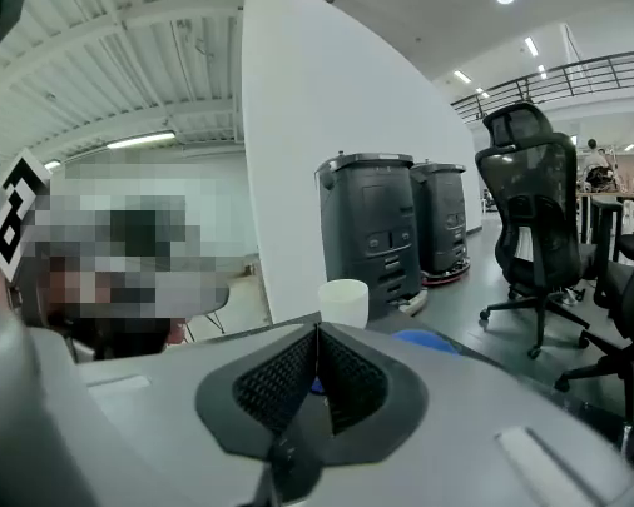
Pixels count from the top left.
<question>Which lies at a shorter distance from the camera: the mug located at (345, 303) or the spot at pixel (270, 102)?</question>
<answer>mug located at (345, 303)</answer>
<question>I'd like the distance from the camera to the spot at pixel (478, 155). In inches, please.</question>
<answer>26.8</answer>
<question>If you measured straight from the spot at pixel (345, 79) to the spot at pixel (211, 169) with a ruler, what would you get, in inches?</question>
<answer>120.2</answer>
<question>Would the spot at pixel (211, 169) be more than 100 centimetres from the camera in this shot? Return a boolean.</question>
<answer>True</answer>
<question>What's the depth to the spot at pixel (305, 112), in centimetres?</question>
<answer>63.2</answer>
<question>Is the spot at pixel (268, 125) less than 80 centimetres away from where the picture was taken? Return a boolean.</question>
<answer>True</answer>
